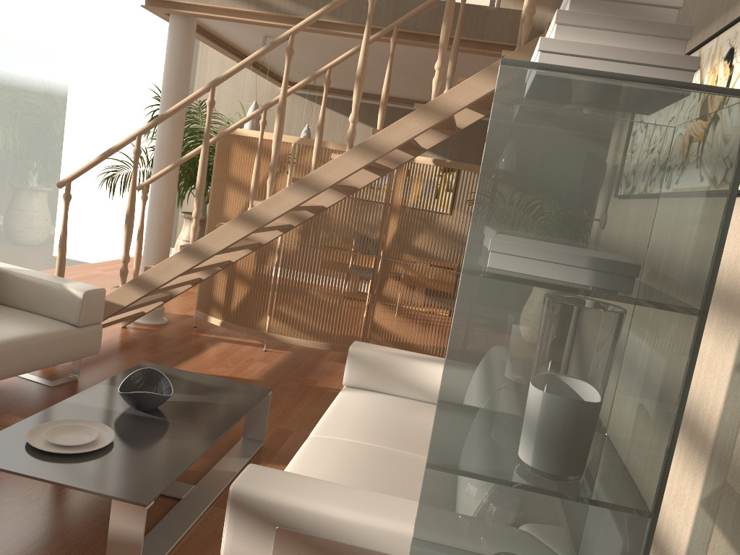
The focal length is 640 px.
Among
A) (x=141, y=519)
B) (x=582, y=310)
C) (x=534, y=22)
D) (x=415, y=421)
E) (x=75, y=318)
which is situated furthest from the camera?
(x=534, y=22)

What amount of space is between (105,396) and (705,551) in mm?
2344

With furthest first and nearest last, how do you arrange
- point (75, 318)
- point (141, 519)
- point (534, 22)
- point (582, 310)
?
point (534, 22) > point (75, 318) > point (141, 519) > point (582, 310)

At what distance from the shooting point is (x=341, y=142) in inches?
319

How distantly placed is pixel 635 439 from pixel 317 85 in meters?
7.54

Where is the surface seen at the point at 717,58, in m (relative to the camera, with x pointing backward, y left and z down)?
(-1.87, -1.02, -0.64)

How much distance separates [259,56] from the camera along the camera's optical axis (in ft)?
11.8

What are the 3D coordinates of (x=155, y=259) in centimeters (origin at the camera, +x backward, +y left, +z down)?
(-511, 171, -14)

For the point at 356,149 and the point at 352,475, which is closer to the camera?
the point at 352,475

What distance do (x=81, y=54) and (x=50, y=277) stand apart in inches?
148

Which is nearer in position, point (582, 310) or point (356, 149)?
point (582, 310)

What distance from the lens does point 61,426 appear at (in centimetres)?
239

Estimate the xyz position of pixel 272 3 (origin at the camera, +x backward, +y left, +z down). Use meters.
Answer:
(-4.59, 0.70, -1.96)

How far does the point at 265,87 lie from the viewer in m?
8.19

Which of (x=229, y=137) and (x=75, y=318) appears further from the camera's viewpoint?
(x=229, y=137)

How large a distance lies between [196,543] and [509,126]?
79.8 inches

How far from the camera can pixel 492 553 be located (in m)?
1.02

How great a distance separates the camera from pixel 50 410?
2556 millimetres

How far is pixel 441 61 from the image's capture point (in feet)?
11.3

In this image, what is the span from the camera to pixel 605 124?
92 cm

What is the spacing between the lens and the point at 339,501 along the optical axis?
5.40 feet

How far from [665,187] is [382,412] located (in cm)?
210

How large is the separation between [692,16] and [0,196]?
18.4ft
